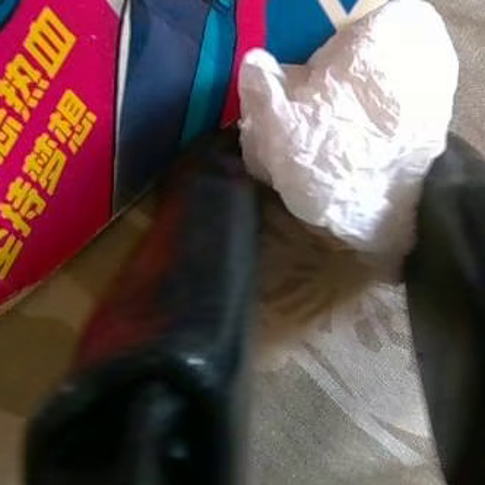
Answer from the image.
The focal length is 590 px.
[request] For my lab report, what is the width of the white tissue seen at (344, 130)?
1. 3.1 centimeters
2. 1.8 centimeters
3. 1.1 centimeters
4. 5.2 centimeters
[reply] 1
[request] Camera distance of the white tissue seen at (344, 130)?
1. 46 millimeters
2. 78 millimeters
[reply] 2
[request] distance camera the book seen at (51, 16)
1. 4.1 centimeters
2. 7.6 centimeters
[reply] 2
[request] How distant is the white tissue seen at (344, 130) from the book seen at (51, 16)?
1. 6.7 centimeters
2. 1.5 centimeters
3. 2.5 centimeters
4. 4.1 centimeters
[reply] 4
